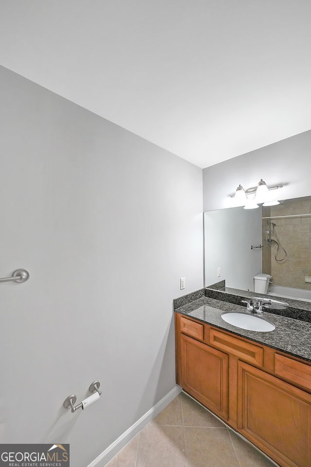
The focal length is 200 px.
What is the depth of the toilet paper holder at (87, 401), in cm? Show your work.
Endpoints: (63, 407), (100, 386)
True size ≈ 25.6 cm
Size in the image = sqrt((100 - 63)^2 + (407 - 386)^2) = 43 px
Depth = focal length * true size / size in the image = 200 * 25.6 / 43 = 119.1 cm
